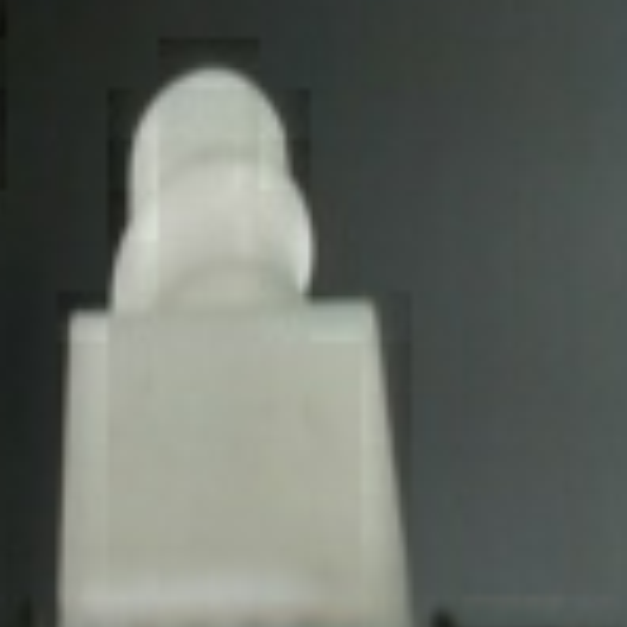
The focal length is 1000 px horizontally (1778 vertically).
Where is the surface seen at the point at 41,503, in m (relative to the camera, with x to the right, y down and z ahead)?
(-0.050, 0.020, 0.182)

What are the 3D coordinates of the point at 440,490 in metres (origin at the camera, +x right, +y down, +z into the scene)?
(0.023, 0.018, 0.190)

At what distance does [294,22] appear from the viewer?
0.629 feet

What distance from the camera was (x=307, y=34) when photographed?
19.2cm

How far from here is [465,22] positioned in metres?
0.20

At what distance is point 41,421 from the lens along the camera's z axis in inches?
7.20

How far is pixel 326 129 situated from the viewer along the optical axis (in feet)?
0.63

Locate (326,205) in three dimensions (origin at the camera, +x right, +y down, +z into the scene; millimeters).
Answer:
(2, -11, 190)

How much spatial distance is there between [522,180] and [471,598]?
0.04 m

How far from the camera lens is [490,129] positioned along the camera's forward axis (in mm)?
195

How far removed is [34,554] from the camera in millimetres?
182

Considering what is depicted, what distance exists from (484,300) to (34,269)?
0.08m

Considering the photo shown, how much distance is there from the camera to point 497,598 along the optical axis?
19.0 centimetres

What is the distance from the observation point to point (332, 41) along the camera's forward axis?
0.19m
